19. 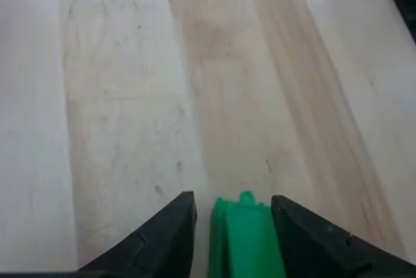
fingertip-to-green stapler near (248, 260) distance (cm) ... 2.2
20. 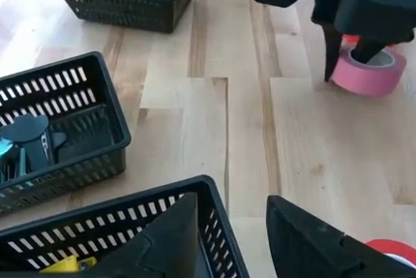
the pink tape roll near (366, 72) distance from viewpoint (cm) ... 27.6
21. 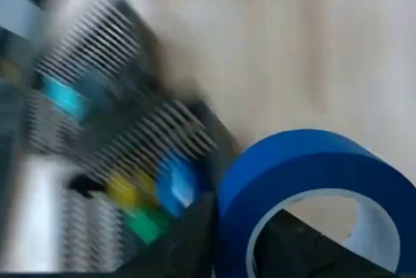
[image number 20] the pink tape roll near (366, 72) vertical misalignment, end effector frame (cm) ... 2.9 up
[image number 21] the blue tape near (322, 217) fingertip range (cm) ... 9.8
